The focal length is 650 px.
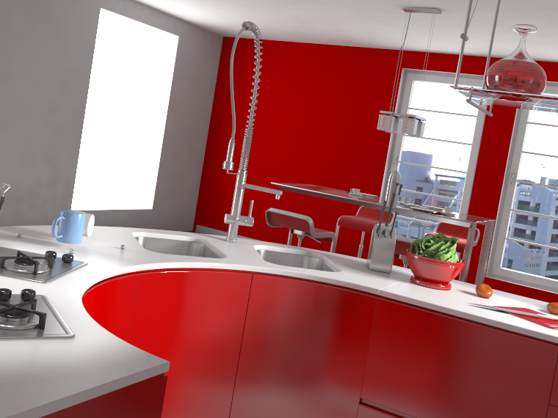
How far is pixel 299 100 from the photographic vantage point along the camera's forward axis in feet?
26.0

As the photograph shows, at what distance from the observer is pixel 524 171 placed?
6817mm

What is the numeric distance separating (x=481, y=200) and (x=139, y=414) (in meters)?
6.20

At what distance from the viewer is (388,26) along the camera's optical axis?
20.1ft

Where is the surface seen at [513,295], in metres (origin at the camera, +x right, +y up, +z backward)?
(0.95, -0.35, -2.65)

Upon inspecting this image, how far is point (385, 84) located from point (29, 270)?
618 cm

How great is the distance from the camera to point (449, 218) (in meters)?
4.76

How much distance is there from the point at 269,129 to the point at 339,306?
19.5 ft

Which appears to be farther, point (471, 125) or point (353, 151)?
point (353, 151)

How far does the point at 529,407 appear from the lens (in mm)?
2079

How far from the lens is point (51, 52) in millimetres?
6126

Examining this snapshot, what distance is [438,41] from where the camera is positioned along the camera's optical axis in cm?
646

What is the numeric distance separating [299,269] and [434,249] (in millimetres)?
532

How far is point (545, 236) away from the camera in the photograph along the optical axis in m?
6.73

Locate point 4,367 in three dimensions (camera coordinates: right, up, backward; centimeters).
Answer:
(-47, -27, -112)

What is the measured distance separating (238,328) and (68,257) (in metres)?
0.72

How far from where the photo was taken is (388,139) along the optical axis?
7388 millimetres

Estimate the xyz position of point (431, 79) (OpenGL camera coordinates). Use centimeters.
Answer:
(171, 145, -725)

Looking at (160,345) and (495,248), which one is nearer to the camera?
(160,345)

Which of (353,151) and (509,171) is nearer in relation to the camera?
(509,171)

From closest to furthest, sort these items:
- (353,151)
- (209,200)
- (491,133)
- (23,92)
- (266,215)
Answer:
(266,215)
(23,92)
(491,133)
(353,151)
(209,200)

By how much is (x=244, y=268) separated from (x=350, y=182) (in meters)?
5.39

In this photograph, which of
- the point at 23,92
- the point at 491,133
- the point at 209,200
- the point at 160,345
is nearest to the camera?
the point at 160,345
